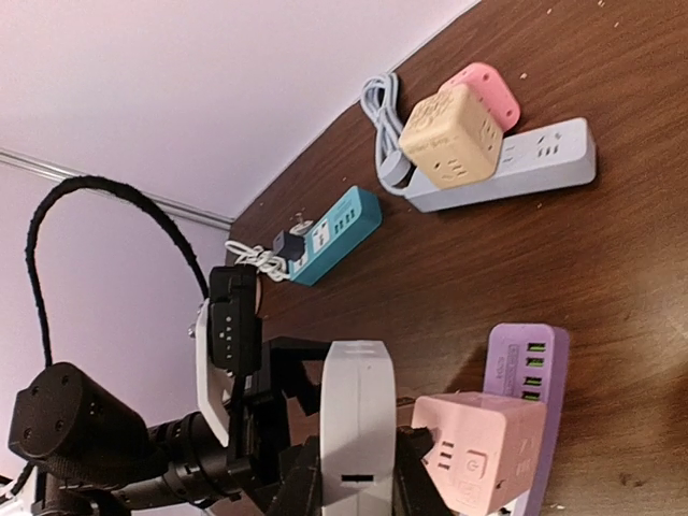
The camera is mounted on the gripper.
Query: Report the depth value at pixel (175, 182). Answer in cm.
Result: roughly 78.7 cm
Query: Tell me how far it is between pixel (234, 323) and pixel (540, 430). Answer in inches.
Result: roughly 7.0 in
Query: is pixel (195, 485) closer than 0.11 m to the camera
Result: no
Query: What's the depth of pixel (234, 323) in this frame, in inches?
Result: roughly 6.5 in
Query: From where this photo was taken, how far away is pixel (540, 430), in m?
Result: roughly 0.173 m
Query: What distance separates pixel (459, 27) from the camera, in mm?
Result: roughly 380 mm
